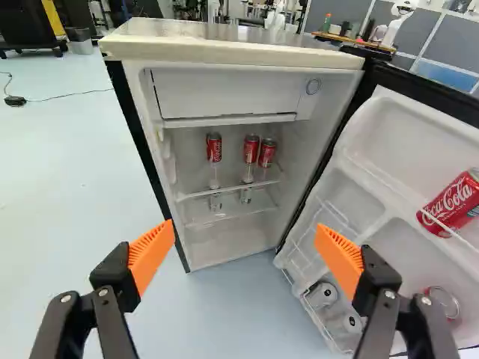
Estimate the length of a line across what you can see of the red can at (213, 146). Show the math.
Physical span: about 10.9 cm
Edge pixels: (213, 132), (213, 161)
Span in pixels = 161 - 132 = 29 px
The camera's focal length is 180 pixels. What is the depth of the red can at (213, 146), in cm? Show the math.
Depth = focal length * physical span / span in pixels = 180 * 10.9 / 29 = 67.7 cm
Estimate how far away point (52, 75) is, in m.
2.160
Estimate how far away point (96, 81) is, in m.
2.152
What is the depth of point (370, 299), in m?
0.106
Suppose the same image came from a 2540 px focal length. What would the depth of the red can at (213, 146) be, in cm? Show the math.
Depth = focal length * physical span / span in pixels = 2540 * 10.9 / 29 = 954.7 cm
